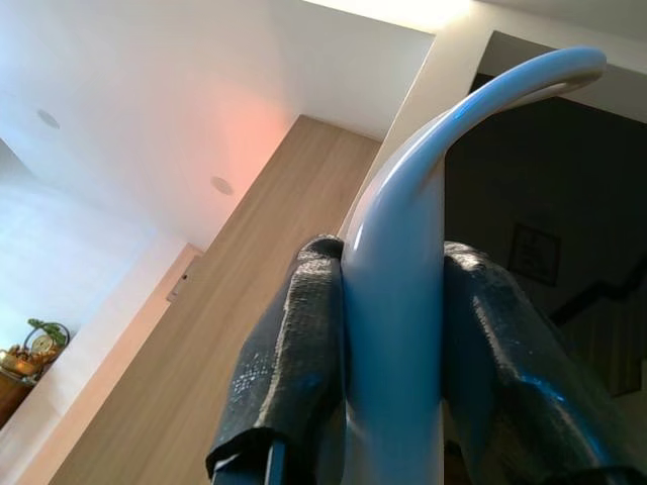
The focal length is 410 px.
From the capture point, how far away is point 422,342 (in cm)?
7.8

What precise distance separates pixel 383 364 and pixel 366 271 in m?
0.02

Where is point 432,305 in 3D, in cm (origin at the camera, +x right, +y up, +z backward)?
(2.1, -1.3, -7.8)

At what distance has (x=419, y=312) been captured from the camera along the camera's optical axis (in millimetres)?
77

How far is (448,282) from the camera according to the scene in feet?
0.26

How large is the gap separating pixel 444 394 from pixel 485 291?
0.089ft

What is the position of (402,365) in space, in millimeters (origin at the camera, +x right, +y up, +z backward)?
(15, -25, -78)

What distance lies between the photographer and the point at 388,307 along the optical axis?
0.08m

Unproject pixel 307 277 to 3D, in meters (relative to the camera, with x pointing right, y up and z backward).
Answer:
(-0.003, -0.008, -0.075)

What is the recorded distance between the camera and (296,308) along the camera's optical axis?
0.07m

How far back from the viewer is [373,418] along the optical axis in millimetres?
79

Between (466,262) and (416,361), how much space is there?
21 millimetres

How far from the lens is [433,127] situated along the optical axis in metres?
0.09

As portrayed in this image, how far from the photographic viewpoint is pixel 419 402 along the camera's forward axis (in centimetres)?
7.9

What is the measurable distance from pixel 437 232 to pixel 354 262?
1.7cm

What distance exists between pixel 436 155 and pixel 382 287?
0.03 metres

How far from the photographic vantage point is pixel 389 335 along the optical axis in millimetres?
77

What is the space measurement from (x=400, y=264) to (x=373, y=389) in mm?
25
